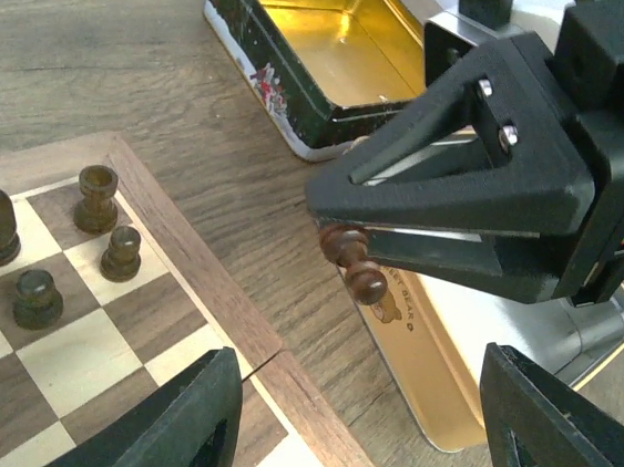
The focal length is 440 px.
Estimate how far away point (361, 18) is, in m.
0.446
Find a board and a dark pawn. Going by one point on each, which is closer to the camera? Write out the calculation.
Board: pixel (122, 339), depth ≈ 17.2 cm
Dark pawn: pixel (38, 307), depth ≈ 15.0 cm
Comparison: 15.0 < 17.2
Closer: dark pawn
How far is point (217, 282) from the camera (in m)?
0.204
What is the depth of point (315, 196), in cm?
13.7
